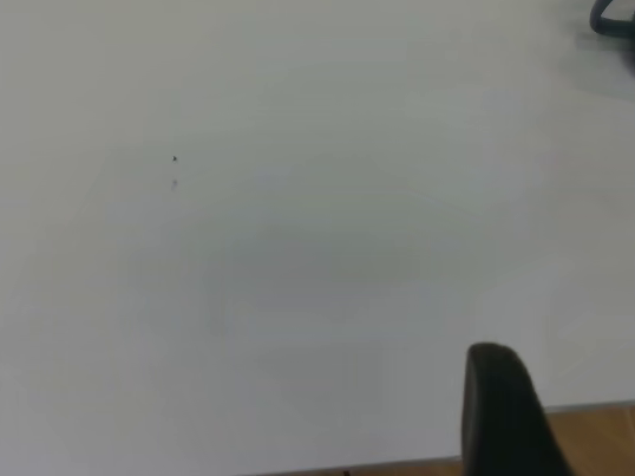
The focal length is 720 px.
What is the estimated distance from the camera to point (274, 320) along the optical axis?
0.49 metres

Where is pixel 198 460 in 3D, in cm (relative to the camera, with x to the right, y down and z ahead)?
(-7.4, 13.9, 45.8)

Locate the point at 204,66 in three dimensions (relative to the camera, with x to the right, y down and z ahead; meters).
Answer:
(-0.091, -0.138, 0.586)

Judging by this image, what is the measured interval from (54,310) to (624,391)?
380 millimetres

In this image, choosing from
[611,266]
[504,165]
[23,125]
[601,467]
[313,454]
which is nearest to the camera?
[313,454]

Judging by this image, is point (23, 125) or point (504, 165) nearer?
point (504, 165)

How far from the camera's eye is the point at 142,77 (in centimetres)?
58.6

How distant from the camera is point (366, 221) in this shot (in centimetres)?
51.8

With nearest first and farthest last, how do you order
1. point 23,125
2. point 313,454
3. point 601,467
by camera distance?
1. point 313,454
2. point 23,125
3. point 601,467

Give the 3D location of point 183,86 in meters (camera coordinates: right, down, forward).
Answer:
(-0.106, -0.120, 0.579)

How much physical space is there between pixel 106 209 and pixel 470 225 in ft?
0.87

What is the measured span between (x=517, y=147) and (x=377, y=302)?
0.16 m

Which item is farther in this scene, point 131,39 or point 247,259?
point 131,39

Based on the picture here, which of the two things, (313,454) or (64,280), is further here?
(64,280)

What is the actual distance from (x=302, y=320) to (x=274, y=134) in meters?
0.15

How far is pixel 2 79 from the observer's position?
593 millimetres

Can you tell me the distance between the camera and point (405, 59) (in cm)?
57.6

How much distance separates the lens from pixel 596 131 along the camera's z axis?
0.54 metres

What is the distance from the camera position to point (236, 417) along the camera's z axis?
0.47m

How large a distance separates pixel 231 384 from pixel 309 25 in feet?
0.99

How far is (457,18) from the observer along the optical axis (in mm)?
590

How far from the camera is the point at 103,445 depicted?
466 mm

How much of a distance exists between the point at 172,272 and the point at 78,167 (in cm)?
11.8
